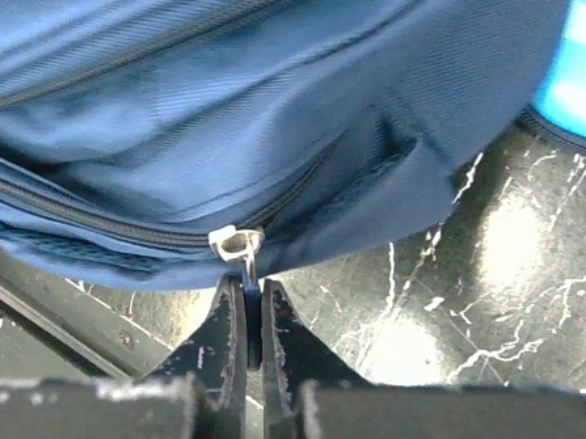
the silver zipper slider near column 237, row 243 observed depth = 0.133 m
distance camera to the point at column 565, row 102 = 0.192 m
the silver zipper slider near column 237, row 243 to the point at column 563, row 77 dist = 0.135 m
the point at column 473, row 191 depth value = 0.225 m
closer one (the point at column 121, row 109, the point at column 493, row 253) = the point at column 121, row 109
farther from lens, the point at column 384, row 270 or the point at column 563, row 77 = the point at column 384, row 270
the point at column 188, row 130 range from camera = 0.136 m
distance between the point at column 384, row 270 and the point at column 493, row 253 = 0.047 m
